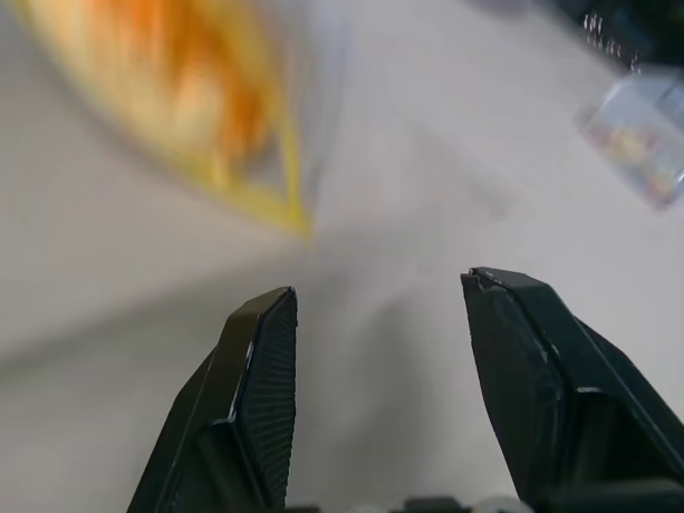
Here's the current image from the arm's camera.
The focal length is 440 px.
Point (314, 189) has a depth from the camera of 171 mm.
Point (224, 181) has a depth from the camera of 155 mm.
Point (388, 431) has a depth from the camera of 110 mm.
Point (265, 229) has a depth from the camera of 151 mm.
Point (294, 338) has a depth from the camera of 94 mm.
